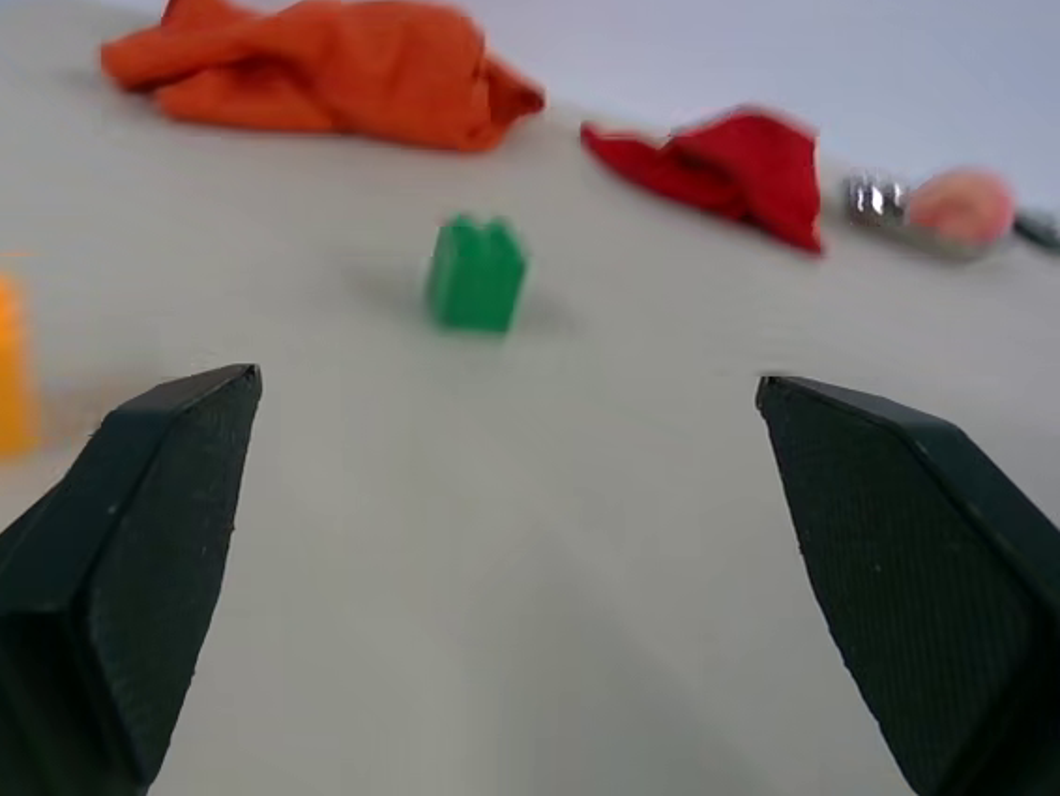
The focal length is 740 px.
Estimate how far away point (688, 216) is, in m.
0.533
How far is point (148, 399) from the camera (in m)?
0.082
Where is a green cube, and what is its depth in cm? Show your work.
Position in the image: (480, 263)
Edges: (471, 328), (482, 225)
Size in the image = sqrt((482 - 471)**2 + (328 - 225)**2) = 104 px
Actual size ~ 4.3 cm
Depth = focal length * actual size / size in the image = 740 * 4.3 / 104 = 30.6 cm
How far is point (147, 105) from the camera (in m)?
0.458
